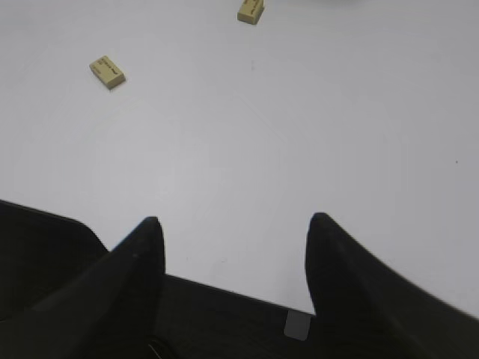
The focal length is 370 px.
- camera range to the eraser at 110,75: 37.7 cm
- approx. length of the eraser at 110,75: 3.5 cm
